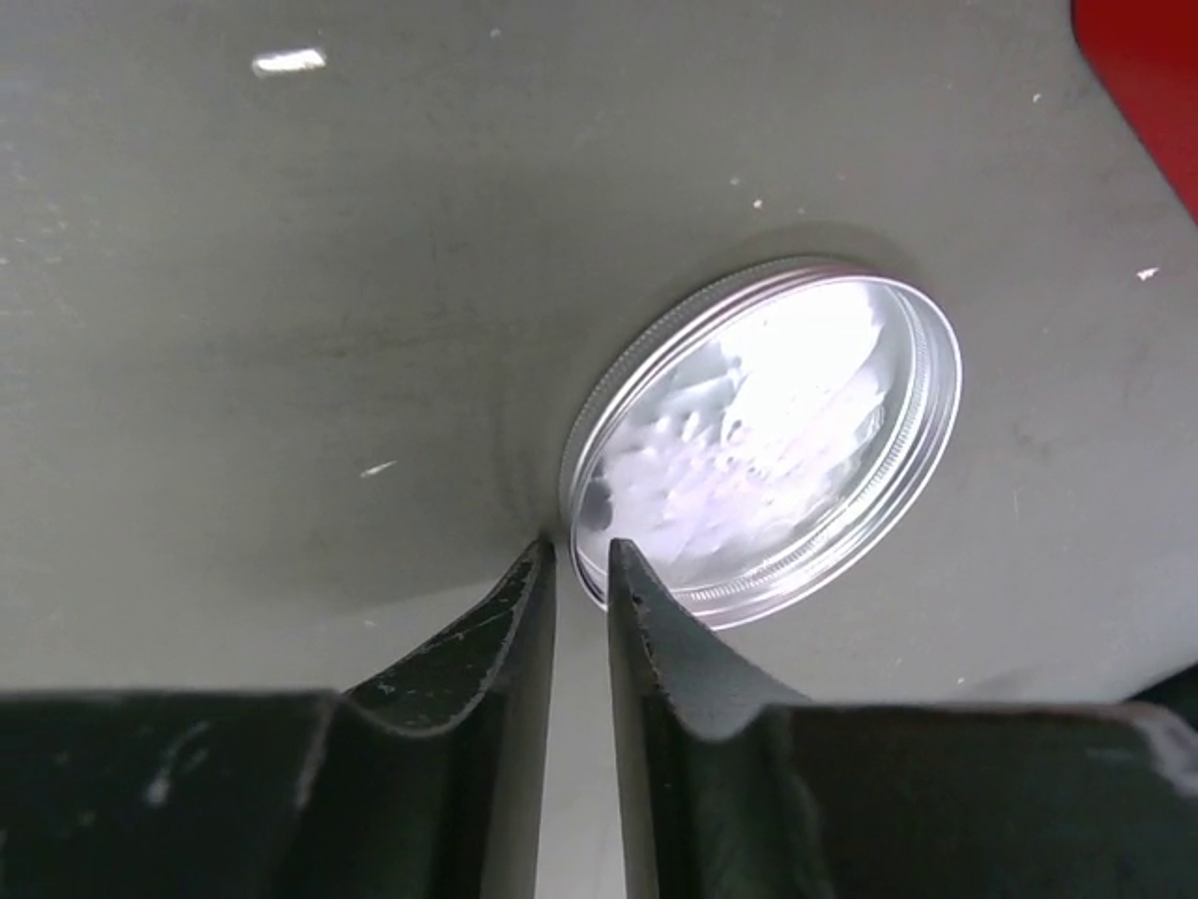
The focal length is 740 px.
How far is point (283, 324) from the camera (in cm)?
10.3
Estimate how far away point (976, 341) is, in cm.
16.2
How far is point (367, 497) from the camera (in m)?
0.126
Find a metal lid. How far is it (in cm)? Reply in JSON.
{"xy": [768, 429], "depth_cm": 14.7}
